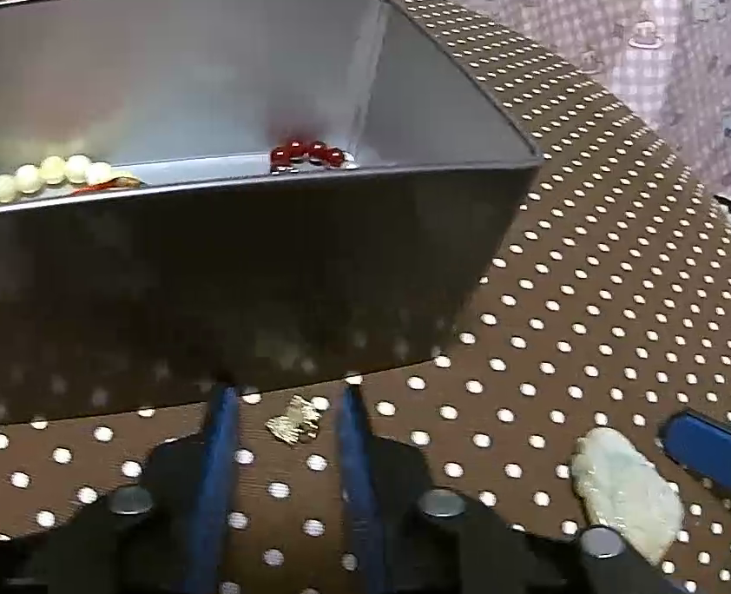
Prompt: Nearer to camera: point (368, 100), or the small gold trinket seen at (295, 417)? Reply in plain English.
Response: Closer: the small gold trinket seen at (295, 417)

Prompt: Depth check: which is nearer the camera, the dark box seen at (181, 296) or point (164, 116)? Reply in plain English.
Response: the dark box seen at (181, 296)

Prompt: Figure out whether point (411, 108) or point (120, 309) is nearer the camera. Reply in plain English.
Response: I'd say point (120, 309).

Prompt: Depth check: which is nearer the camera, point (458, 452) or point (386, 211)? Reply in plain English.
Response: That would be point (386, 211).

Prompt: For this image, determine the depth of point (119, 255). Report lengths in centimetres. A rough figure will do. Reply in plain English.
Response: I'd say 8 cm.

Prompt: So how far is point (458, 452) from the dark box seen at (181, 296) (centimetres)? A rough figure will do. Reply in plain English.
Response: Best guess: 8 cm.

